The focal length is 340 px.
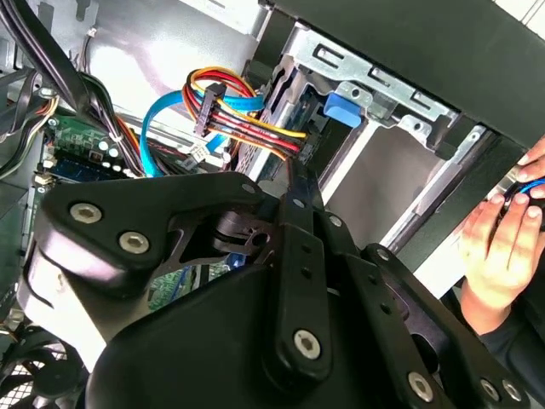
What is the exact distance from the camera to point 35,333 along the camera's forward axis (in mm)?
345

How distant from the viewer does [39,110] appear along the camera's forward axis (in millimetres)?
253

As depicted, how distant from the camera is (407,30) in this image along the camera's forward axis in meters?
0.121

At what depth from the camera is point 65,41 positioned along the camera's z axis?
0.693 ft

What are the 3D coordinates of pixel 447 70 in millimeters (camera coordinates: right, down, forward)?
(69, -52, 130)

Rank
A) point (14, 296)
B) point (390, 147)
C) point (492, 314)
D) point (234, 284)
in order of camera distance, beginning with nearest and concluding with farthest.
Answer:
point (234, 284)
point (390, 147)
point (14, 296)
point (492, 314)

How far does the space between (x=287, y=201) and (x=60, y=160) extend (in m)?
0.257

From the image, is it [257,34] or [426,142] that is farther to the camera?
[426,142]

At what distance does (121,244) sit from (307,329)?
0.136 ft

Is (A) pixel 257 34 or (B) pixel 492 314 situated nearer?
(A) pixel 257 34

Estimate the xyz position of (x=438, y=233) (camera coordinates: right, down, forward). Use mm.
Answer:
(87, 16, 175)

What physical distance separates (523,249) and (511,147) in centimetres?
26.4

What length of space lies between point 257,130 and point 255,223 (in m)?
0.058

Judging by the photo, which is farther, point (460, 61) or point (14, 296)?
point (14, 296)

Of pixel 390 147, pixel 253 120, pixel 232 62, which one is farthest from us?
pixel 232 62

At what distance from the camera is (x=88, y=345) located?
0.216 feet

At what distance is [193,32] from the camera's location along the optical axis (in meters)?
0.268

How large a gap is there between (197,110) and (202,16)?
0.147 metres

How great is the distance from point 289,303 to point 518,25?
0.134 meters

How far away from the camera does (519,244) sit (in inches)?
13.84

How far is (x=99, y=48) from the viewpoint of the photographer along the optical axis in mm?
269

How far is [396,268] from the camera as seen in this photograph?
11.5cm

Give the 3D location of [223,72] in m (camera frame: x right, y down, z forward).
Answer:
(-0.026, -0.070, 0.180)
